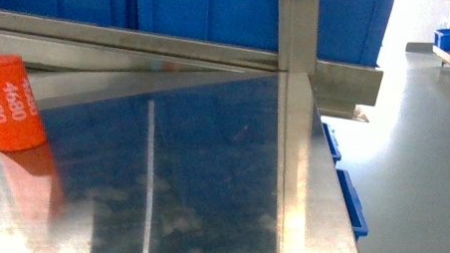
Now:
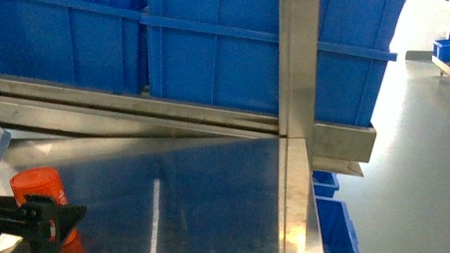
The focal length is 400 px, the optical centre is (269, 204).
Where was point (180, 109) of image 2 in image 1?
[171, 42]
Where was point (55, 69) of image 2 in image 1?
[36, 3]
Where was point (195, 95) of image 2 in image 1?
[188, 30]
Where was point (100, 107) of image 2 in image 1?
[84, 40]
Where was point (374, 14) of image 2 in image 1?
out of view
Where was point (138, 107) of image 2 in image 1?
[126, 41]
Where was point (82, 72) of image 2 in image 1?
[65, 7]
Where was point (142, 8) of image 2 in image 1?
out of view
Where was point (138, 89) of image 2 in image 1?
[127, 28]
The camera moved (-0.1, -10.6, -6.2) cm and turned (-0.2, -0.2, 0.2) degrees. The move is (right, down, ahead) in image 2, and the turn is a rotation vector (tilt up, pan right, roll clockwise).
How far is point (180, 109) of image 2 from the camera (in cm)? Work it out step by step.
In image 1: (171, 42)
Lens distortion: small
Corrected for the turn = (171, 42) rotated by (0.2, 0.2, -0.2) degrees = (172, 41)
Parallax in y = 41 − 109 = -68 px
Pixels from centre = 41 − 204 = -163 px
Depth = (focal length × move down − pixels from centre × move ahead) / parallax = (400 × (-10.6) − (-163) × (-6.2)) / (-68) = (-4240 − 1010.6) / (-68) = -5250.6 / (-68) = 77.2 cm
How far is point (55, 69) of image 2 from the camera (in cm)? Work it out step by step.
In image 1: (36, 3)
Lens distortion: small
Corrected for the turn = (36, 3) rotated by (0.2, 0.2, -0.2) degrees = (37, 2)
Parallax in y = 2 − 69 = -67 px
Pixels from centre = 2 − 204 = -202 px
Depth = (focal length × move down − pixels from centre × move ahead) / parallax = (400 × (-10.6) − (-202) × (-6.2)) / (-67) = (-4240 − 1252.4) / (-67) = -5492.4 / (-67) = 82.0 cm
